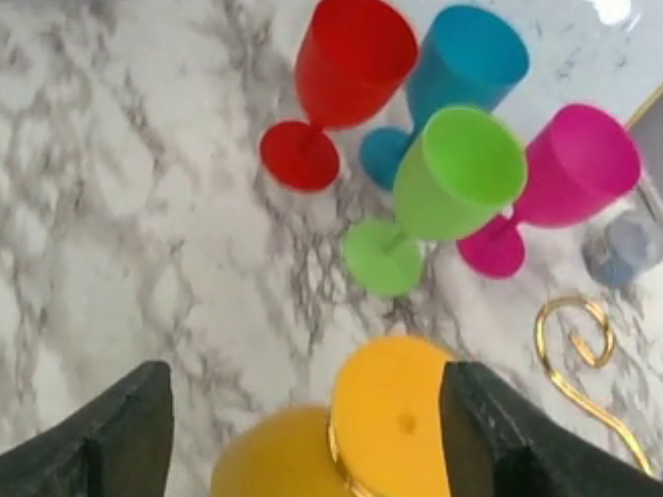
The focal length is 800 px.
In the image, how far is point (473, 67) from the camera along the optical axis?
662 millimetres

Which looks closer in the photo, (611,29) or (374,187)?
(374,187)

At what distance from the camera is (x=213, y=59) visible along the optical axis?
734 mm

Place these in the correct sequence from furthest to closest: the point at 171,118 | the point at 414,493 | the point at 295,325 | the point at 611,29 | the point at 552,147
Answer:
the point at 611,29 → the point at 171,118 → the point at 295,325 → the point at 552,147 → the point at 414,493

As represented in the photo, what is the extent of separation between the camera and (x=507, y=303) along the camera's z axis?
2.387 feet

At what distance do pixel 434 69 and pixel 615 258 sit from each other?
0.277 m

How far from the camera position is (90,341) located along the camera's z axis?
1.905 ft

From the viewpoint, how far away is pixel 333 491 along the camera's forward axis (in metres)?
0.376

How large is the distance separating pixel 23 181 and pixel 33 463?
0.567 m

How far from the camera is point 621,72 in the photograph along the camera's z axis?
0.784 metres

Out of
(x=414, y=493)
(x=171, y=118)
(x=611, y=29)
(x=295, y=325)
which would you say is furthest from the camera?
(x=611, y=29)

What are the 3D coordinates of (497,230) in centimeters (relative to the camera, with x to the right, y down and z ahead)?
(15.7, -1.7, 75.2)

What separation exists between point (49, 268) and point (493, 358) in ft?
1.229

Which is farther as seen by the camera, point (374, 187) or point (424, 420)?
point (374, 187)

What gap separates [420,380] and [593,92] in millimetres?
536

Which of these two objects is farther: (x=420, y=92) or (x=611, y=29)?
(x=611, y=29)

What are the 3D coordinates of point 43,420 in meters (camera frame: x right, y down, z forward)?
(-0.197, 0.119, 0.546)

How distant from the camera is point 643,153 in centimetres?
87.9

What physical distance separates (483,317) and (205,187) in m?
0.269

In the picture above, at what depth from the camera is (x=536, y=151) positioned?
617 mm

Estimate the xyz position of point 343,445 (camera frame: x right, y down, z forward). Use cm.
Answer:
(0.5, 7.8, 31.4)

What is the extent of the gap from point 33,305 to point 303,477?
11.50 inches

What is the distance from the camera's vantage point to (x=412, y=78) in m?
0.640
